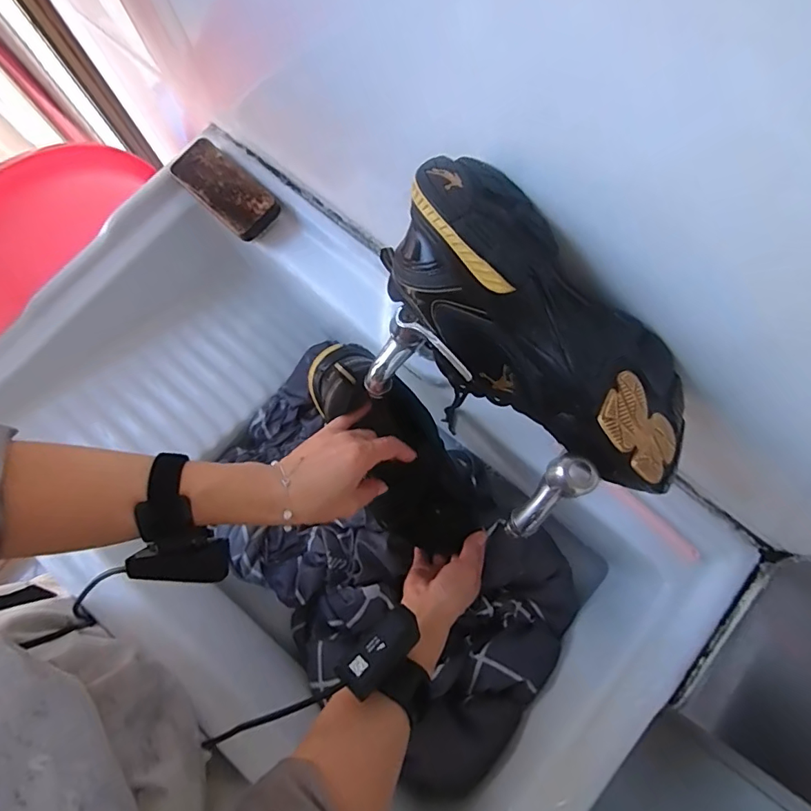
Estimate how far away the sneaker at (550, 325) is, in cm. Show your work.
Edge pixels: (410, 205), (669, 486)
Real span across the view: about 26.4 cm
Span in the image = sqrt((669 - 410)^2 + (486 - 205)^2) = 382 px
Focal length: about 480 px
Distance from the camera = focal length * real span / span in the image = 480 * 26.4 / 382 = 33.2 cm
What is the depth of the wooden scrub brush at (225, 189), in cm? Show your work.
Edge pixels: (185, 150), (268, 227)
Real span across the view: about 13.7 cm
Span in the image = sqrt((268 - 185)^2 + (227 - 150)^2) = 113 px
Distance from the camera = focal length * real span / span in the image = 480 * 13.7 / 113 = 58.2 cm
